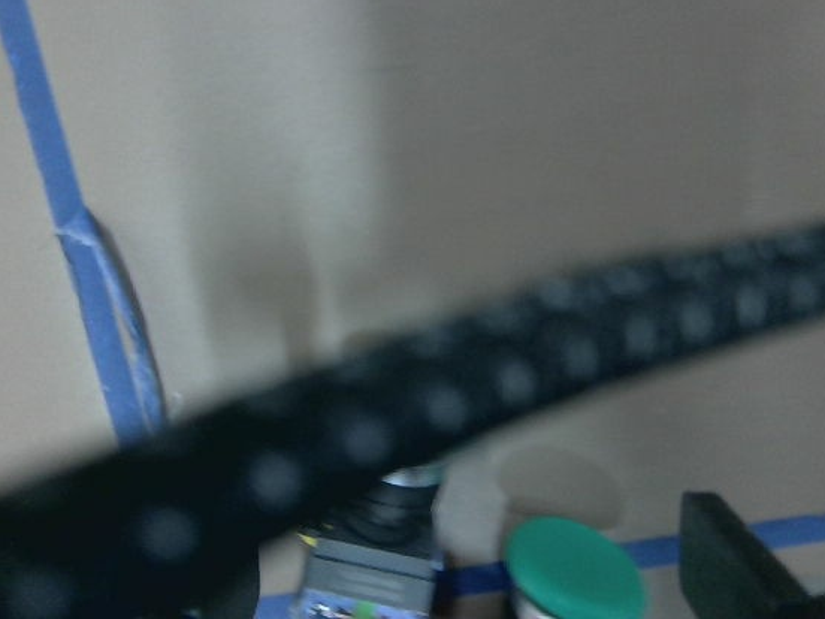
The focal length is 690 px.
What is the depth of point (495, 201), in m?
0.192
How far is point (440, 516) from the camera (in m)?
0.210
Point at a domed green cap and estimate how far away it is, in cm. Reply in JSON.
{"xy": [570, 570], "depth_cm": 18.7}
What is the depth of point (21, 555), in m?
0.139
